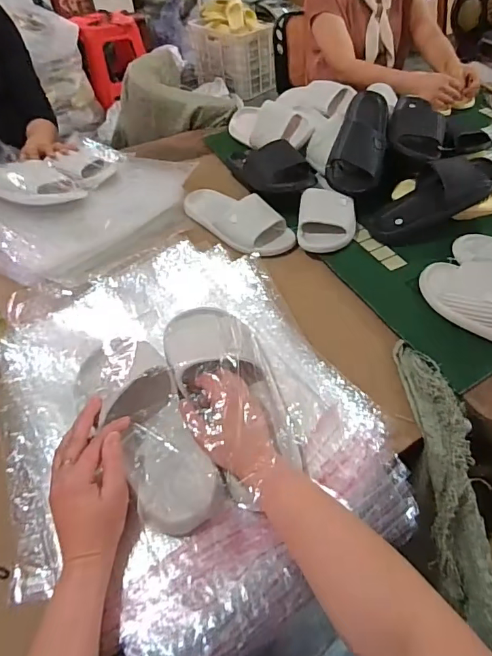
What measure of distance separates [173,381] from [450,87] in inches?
42.89

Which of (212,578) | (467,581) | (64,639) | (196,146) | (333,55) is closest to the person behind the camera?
(64,639)

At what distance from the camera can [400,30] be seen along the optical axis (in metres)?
1.355

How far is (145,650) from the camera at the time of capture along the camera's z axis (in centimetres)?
49.3

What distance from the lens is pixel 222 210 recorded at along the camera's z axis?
0.887m

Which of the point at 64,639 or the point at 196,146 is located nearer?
the point at 64,639

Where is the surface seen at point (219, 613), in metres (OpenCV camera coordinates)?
(-0.018, 0.262, 0.500)

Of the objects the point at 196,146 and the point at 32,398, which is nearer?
the point at 32,398

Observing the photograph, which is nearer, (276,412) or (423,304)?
(276,412)

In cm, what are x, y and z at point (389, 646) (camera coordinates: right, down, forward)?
(11.5, 24.1, 39.6)

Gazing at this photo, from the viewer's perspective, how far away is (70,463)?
537 millimetres

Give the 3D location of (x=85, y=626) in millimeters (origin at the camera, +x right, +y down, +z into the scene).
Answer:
(-130, 246, 470)

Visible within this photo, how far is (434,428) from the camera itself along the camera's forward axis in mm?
597

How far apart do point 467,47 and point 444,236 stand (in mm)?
1666

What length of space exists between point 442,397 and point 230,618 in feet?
1.101

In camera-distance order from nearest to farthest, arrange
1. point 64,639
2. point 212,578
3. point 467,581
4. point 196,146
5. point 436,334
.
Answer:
1. point 64,639
2. point 212,578
3. point 467,581
4. point 436,334
5. point 196,146

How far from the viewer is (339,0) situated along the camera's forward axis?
123.8 centimetres

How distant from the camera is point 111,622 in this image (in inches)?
19.87

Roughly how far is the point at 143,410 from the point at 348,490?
0.249 metres

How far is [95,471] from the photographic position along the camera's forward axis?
527 millimetres

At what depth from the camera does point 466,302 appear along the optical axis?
668 millimetres

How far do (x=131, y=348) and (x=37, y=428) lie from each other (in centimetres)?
14.5
